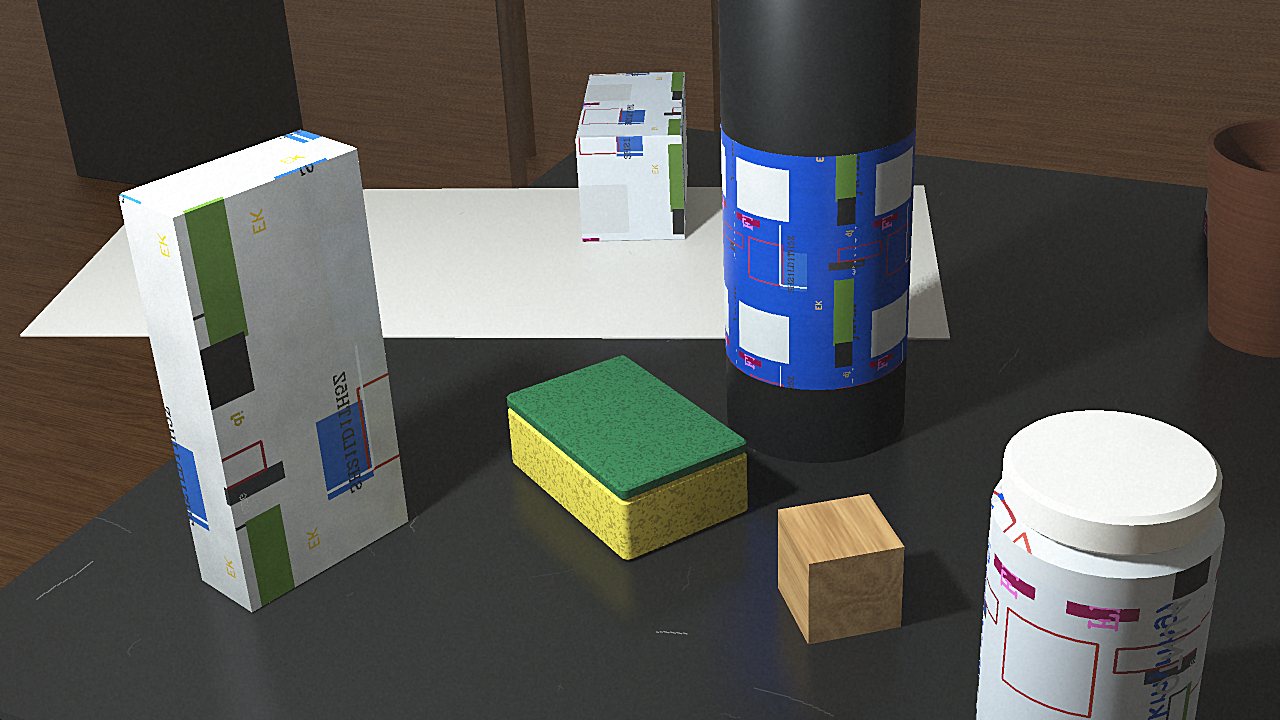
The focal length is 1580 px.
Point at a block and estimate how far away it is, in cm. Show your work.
Location: (840, 568)
Endpoints: (829, 501), (852, 635)
Span in pixels = sqrt((852 - 829)**2 + (635 - 501)**2) = 136 px
Real span ~ 5.5 cm
Distance = focal length * real span / span in pixels = 1580 * 5.5 / 136 = 63.9 cm
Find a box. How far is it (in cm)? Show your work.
Location: (270, 360)
Endpoints: (233, 153), (324, 570)
Span in pixels = sqrt((324 - 233)**2 + (570 - 153)**2) = 427 px
Real span ~ 18.6 cm
Distance = focal length * real span / span in pixels = 1580 * 18.6 / 427 = 68.8 cm
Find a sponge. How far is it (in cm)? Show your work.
Location: (628, 455)
Endpoints: (572, 514), (678, 393)
Span in pixels = sqrt((678 - 572)**2 + (514 - 393)**2) = 161 px
Real span ~ 7.6 cm
Distance = focal length * real span / span in pixels = 1580 * 7.6 / 161 = 74.6 cm
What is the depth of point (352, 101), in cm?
344.4
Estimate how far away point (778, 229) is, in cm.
69.8
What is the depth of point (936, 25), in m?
3.74
